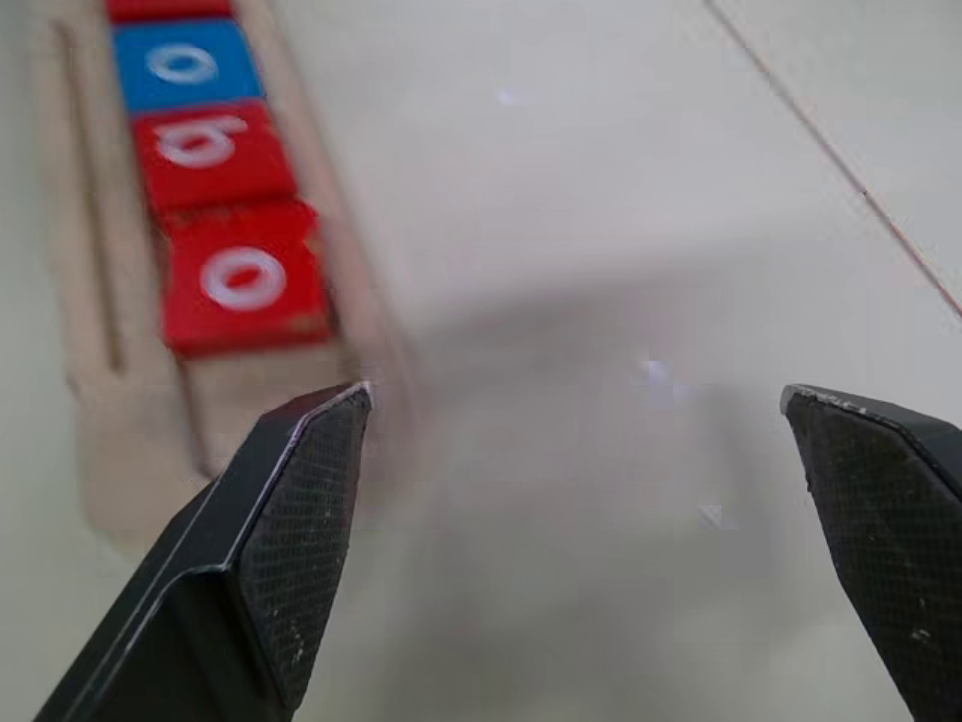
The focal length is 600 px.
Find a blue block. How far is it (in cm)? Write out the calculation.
Location: (191, 63)
Edges: (119, 70), (249, 55)
Apparent size = sqrt((249 - 119)^2 + (70 - 55)^2) = 131 px
Physical size: about 2.9 cm
Distance = focal length * physical size / apparent size = 600 * 2.9 / 131 = 13.3 cm
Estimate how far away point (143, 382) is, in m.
0.109
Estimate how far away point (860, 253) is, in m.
0.160
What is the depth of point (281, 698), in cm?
6.5
